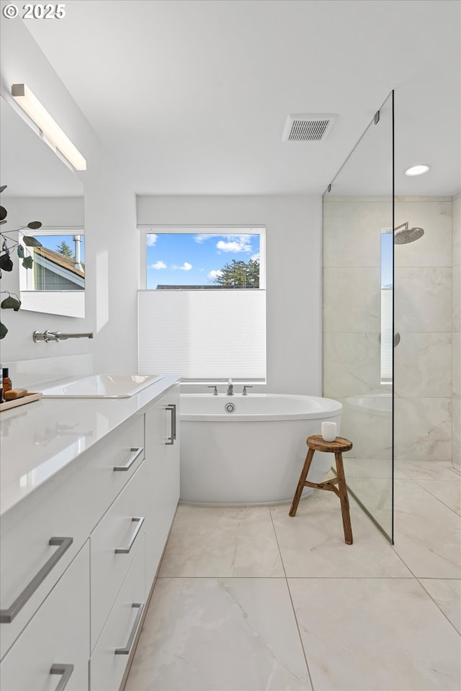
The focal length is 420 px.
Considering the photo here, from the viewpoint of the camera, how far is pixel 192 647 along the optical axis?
1.46 meters

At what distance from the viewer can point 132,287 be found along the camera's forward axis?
12.0 feet

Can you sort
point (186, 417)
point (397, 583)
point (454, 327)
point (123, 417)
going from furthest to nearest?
1. point (454, 327)
2. point (186, 417)
3. point (397, 583)
4. point (123, 417)

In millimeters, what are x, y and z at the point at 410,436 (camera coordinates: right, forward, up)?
(1628, 3787, -826)

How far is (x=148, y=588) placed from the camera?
1531 mm

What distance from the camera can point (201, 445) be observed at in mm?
2697

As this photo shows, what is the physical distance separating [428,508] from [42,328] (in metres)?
2.54

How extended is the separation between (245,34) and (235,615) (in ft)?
7.78

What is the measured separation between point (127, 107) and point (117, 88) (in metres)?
0.17

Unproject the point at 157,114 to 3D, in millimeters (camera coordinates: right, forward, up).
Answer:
(-417, 2387, 1318)

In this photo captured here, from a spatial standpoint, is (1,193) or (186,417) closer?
(1,193)

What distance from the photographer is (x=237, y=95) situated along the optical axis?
2.21 m

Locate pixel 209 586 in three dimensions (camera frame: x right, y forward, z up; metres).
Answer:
(-0.09, 1.83, -1.06)

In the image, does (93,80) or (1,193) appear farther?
(93,80)

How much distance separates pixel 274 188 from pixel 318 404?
186 centimetres

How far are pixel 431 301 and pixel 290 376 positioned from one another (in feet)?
4.71

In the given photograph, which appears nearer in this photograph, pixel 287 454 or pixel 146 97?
pixel 146 97

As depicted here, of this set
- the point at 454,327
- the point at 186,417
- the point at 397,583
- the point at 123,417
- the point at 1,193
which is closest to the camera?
the point at 123,417

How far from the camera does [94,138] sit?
2584mm

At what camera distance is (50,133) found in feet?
6.15

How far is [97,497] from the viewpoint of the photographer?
35.8 inches

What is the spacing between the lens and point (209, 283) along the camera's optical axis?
3932mm

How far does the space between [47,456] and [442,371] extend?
3.77m
